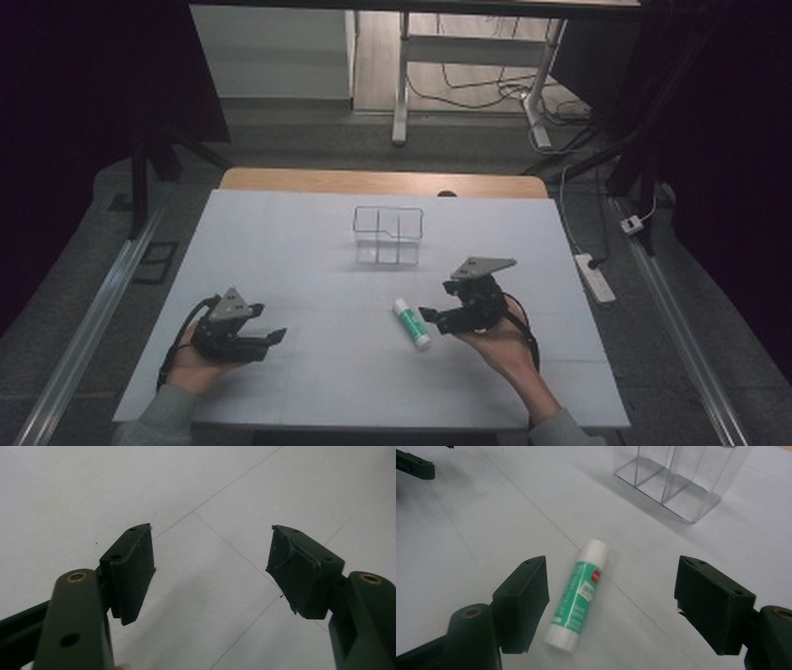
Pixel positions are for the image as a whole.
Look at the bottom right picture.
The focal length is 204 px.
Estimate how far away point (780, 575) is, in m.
0.18
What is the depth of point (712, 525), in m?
0.22
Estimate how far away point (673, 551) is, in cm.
20.4
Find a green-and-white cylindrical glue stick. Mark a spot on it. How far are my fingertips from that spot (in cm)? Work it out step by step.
Where the fingertips would meet: pixel (609, 569), depth ≈ 11.2 cm
Green-and-white cylindrical glue stick: pixel (579, 591), depth ≈ 16.3 cm
Forward = object depth − fingertip depth = 16.3 − 11.2 = 5.1 cm
Right of the fingertips ≈ -2.0 cm
Down from the fingertips ≈ 2.0 cm
Straight-line distance = √(forward² + right² + down²) = √(5.1² + (-2.0)² + 2.0²) = 5.8 cm
